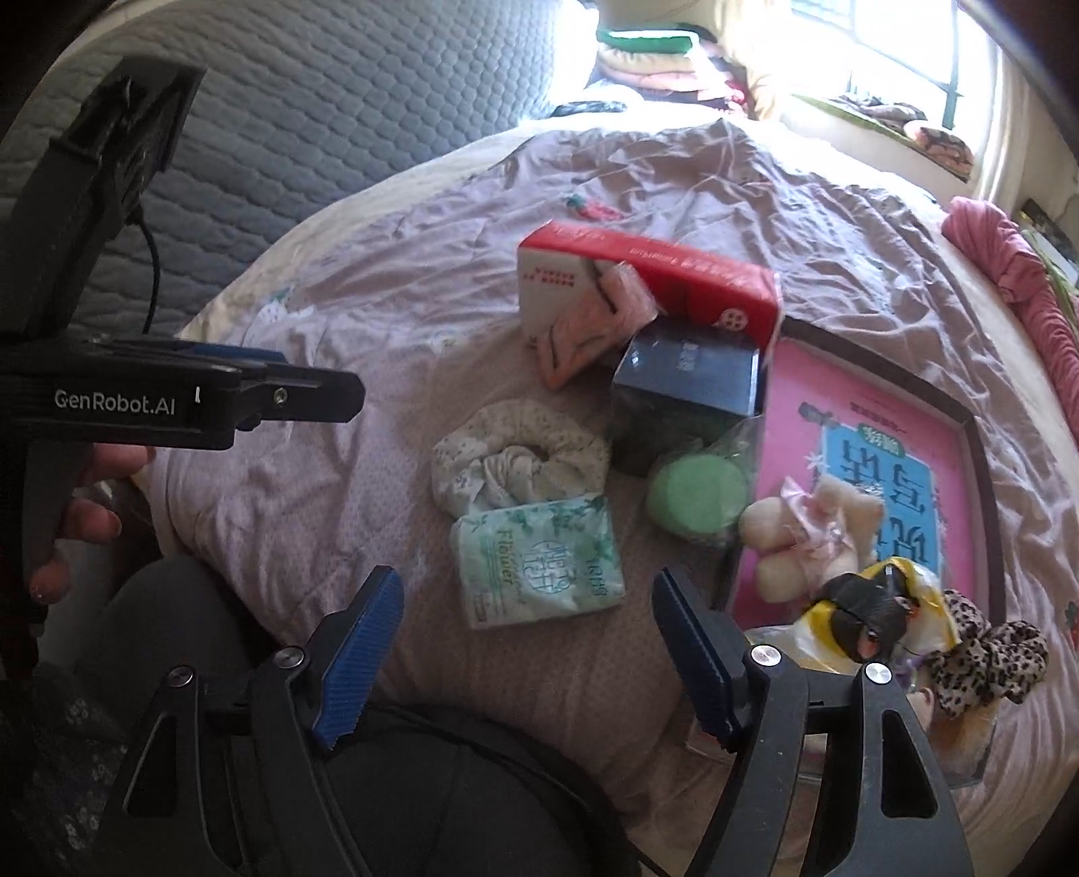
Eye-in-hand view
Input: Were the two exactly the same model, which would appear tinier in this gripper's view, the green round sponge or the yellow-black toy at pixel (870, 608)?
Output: The green round sponge.
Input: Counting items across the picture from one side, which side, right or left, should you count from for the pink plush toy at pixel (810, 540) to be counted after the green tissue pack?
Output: Left.
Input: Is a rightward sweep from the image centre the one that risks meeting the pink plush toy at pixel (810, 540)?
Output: Yes.
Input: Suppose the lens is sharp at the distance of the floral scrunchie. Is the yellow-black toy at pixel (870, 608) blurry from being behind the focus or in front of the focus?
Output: In front of the focus.
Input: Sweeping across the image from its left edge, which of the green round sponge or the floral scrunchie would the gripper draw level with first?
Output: The floral scrunchie.
